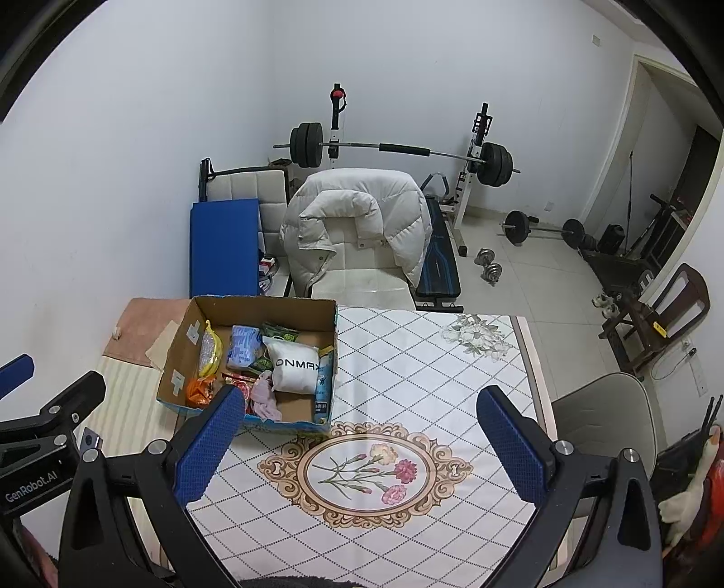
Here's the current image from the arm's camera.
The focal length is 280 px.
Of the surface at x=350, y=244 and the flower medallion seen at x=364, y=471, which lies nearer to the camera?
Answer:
the flower medallion seen at x=364, y=471
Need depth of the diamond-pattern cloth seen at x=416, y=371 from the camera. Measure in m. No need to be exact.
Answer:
0.60 m
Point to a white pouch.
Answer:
x=297, y=365
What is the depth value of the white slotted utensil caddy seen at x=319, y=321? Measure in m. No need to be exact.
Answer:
The camera can't see the white slotted utensil caddy from here.
